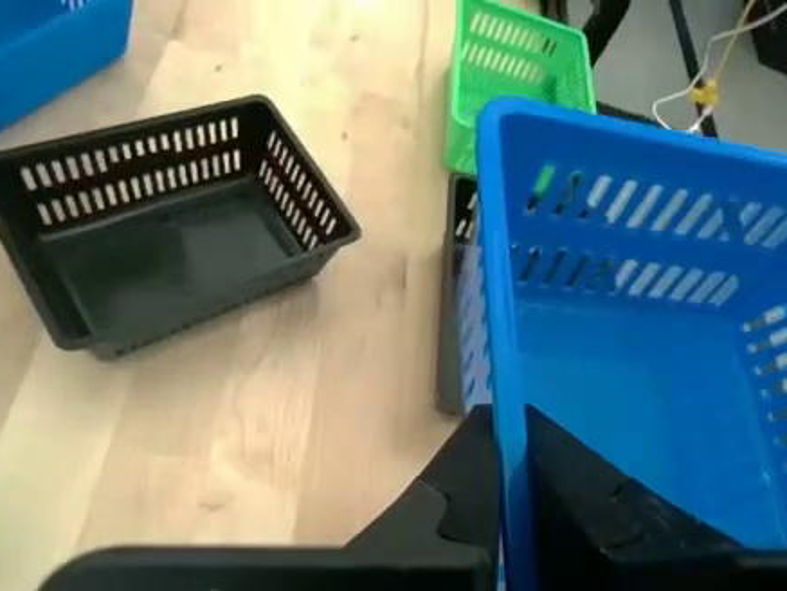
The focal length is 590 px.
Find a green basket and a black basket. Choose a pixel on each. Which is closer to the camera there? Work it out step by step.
Green basket: at (519, 53), depth ≈ 49.5 cm
Black basket: at (166, 215), depth ≈ 34.6 cm
Comparison: 34.6 < 49.5
Closer to the camera: black basket
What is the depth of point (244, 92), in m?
0.41
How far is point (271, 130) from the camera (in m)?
0.35
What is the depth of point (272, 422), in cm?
31.1
